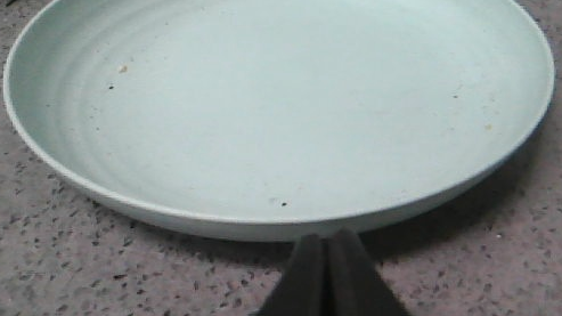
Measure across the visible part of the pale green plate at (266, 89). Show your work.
Physical span ~ 18.1 cm
Edges: (5, 89), (551, 89)
Span in pixels = 551 - 5 = 546 px
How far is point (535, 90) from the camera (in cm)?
20.6
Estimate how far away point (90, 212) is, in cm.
17.9
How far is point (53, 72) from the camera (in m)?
0.22
